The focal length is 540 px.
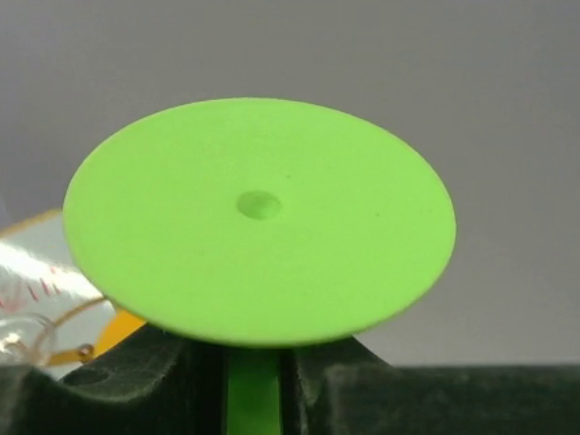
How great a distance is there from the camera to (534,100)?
16.78 inches

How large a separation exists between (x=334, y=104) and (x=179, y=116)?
403 millimetres

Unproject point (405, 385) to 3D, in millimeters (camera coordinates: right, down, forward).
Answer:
(7, 10, 33)

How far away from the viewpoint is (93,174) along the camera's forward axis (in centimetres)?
9.8

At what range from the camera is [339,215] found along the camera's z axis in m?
0.095

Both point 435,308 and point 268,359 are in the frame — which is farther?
point 435,308

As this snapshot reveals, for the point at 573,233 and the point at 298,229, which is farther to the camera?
the point at 573,233

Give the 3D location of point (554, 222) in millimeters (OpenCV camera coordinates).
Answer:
(233, 4, 478)

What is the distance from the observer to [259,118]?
115 millimetres

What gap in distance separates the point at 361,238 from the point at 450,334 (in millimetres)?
554

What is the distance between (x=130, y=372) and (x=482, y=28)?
41.0 cm

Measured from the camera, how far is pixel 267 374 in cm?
9.5

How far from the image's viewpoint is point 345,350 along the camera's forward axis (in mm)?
84

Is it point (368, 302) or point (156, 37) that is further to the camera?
point (156, 37)

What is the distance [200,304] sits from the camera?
8.0cm

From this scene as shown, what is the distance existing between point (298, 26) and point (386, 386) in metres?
0.471

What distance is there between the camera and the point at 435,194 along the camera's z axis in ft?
0.331

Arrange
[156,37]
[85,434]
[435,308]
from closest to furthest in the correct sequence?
[85,434], [156,37], [435,308]

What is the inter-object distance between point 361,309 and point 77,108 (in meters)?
0.666

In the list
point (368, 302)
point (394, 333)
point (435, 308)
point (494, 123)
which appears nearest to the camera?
point (368, 302)

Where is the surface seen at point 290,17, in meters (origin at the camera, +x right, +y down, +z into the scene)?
(0.001, -0.176, 0.466)

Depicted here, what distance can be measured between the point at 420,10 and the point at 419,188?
0.362 m

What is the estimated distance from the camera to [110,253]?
8.5cm
